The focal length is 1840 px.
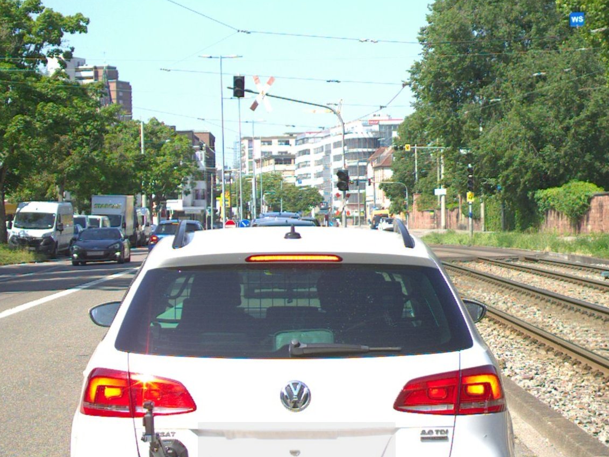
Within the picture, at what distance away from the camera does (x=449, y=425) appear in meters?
6.24

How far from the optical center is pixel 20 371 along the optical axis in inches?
695

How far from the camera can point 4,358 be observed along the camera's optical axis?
62.8ft

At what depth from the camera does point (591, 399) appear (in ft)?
47.5

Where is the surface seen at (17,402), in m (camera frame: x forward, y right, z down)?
(14.65, -2.27, 1.37)

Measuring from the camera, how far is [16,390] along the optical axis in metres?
15.7

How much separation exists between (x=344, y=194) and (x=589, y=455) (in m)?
54.1

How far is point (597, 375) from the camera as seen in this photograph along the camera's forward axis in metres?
16.6

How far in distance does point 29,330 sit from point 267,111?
41.0m

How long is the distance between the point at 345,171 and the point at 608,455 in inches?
2140

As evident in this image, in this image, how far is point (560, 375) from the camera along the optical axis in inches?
645

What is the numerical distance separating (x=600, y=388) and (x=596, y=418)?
2621 millimetres

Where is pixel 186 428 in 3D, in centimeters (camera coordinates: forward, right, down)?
(622, -40, 67)

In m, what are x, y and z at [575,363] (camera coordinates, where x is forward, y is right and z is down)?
(18.12, 2.68, 1.32)

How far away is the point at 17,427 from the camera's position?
12982 mm

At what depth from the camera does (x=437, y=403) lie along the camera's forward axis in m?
6.22

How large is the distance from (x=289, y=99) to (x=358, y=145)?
293 cm
